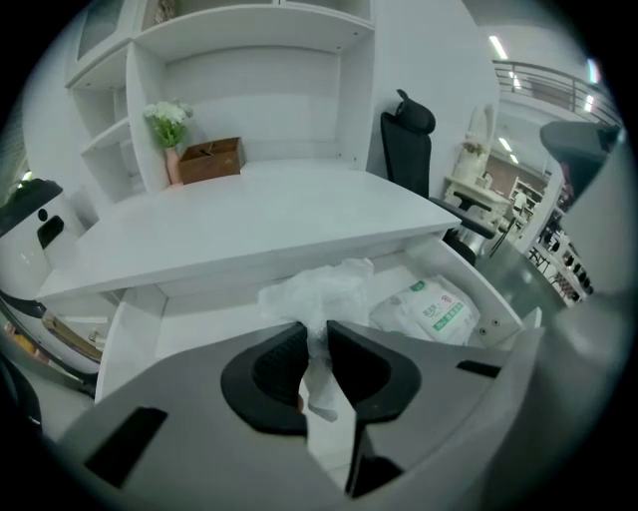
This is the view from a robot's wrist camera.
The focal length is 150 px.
From the lens, pixel [415, 299] is about 19.4 centimeters away.
Of pixel [259, 336] and pixel [420, 193], the one sitting further away is pixel [420, 193].
The actual distance between pixel [259, 336] and pixel [418, 149] is close to 99.3 centimeters.
